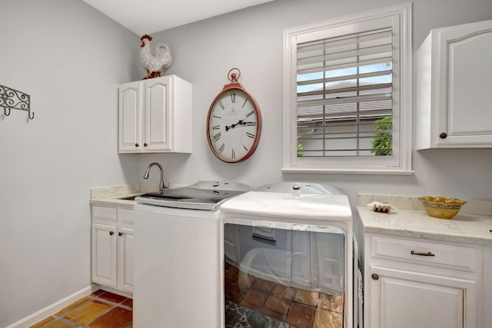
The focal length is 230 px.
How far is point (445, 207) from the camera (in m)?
1.382
